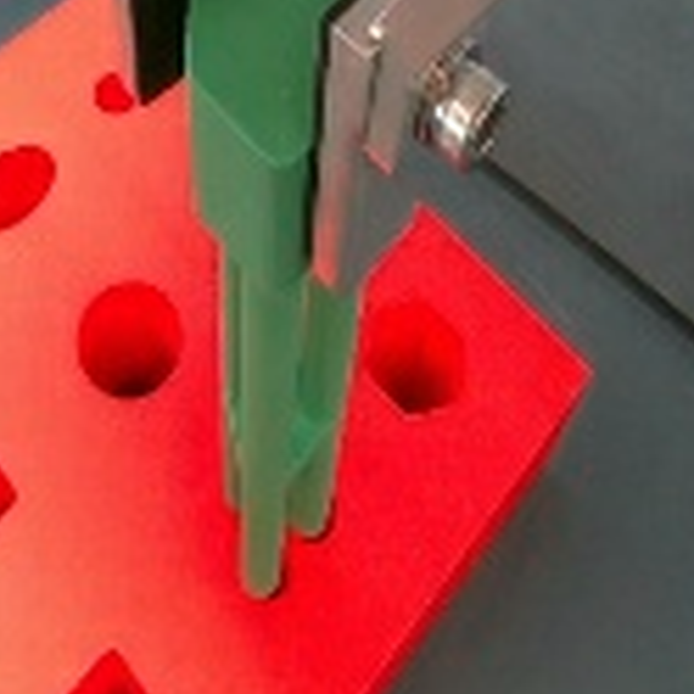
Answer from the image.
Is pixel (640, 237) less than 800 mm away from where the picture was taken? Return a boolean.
True

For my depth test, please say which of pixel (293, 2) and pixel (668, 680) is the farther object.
pixel (668, 680)

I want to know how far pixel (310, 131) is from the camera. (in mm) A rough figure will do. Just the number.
132

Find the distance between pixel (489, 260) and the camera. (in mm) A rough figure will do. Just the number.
385

